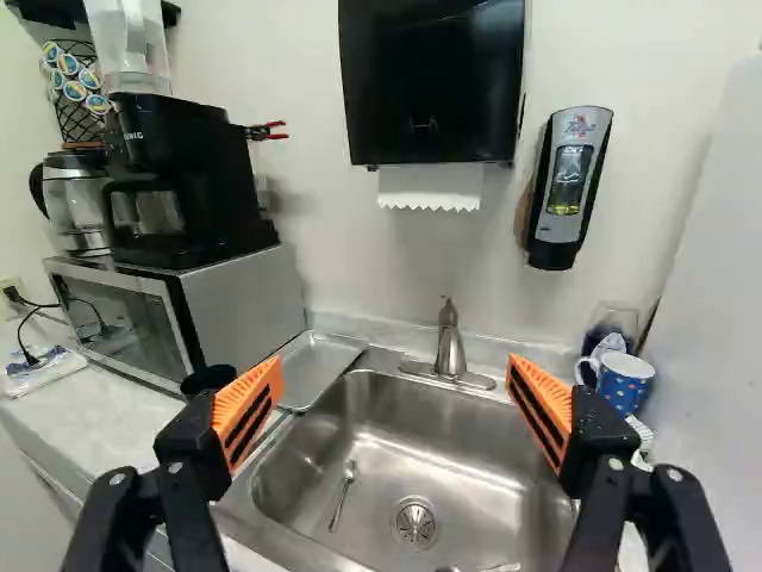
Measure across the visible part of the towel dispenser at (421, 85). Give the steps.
True size ≈ 28.6 cm
Opposite edges: (343, 85), (520, 85)
Size in the image = 520 - 343 = 177 px
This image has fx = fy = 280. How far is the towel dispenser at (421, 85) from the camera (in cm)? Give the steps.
Distance = focal length · true size / size in the image = 280 · 28.6 / 177 = 45.2 cm
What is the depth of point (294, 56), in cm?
68.6
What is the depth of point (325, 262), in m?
0.887
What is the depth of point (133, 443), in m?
0.557
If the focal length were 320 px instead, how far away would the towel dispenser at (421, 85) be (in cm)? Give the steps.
Distance = focal length · true size / size in the image = 320 · 28.6 / 177 = 51.7 cm
